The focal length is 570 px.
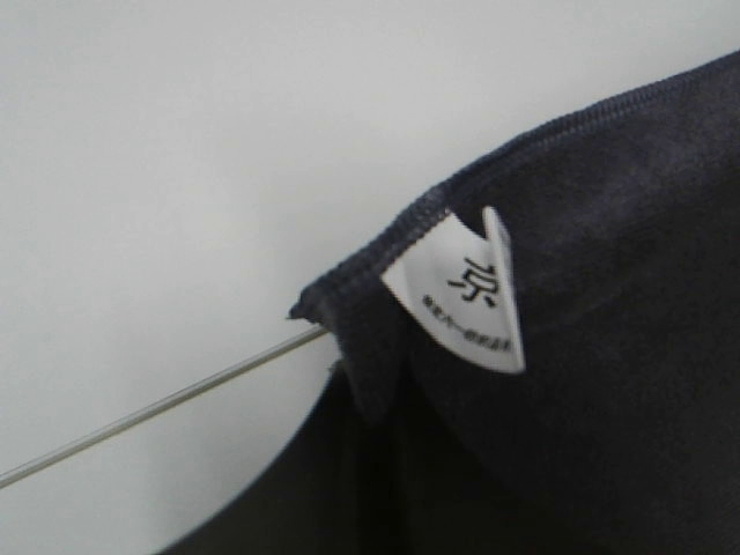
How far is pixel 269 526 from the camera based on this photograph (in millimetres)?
63

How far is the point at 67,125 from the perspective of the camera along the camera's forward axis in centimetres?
28.0

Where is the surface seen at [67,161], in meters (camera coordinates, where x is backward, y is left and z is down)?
(-0.268, 0.140, -0.042)

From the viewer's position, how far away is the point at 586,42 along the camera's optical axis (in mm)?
278

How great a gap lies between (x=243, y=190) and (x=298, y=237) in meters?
0.037

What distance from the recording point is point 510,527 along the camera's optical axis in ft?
0.208

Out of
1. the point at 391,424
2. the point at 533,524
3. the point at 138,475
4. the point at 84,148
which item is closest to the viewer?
the point at 533,524

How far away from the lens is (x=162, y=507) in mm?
186

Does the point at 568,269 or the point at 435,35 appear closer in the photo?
the point at 568,269

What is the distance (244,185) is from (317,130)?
4.4 cm

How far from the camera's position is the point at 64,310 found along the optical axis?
9.01 inches

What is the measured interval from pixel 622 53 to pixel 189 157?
209mm

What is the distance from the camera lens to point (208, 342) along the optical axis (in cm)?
21.5

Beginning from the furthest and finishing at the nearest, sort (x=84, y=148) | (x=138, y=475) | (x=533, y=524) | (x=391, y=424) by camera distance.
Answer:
(x=84, y=148)
(x=138, y=475)
(x=391, y=424)
(x=533, y=524)

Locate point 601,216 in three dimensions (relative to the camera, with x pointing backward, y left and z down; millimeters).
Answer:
(-216, -88, -13)

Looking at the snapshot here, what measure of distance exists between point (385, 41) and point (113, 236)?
162 millimetres

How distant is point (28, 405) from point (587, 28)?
29.4cm

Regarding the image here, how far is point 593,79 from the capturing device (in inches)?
10.43

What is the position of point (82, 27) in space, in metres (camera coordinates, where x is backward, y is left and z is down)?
(-0.316, 0.157, -0.124)

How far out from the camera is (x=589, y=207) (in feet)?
0.710

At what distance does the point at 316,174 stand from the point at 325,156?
0.034 feet

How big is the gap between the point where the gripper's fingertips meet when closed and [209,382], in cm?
10.4

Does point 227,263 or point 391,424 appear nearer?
point 391,424

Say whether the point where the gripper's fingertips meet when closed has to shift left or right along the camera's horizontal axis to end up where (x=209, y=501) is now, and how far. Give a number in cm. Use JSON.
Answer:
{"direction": "left", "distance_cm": 5.1}

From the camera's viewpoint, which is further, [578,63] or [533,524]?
[578,63]

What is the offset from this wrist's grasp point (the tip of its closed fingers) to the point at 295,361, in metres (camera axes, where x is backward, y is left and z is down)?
(-0.087, 0.026, 0.008)

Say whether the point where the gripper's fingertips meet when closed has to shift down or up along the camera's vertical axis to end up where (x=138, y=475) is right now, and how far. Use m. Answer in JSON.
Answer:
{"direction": "down", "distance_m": 0.043}
